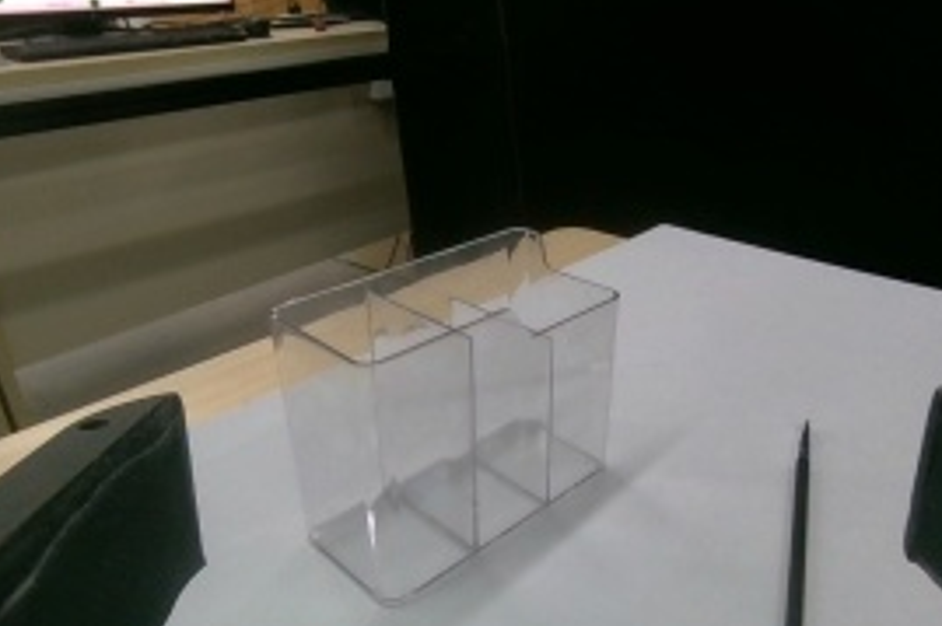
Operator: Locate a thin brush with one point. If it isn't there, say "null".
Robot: x=796, y=536
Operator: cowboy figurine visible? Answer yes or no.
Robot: No.
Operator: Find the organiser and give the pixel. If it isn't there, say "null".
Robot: x=453, y=407
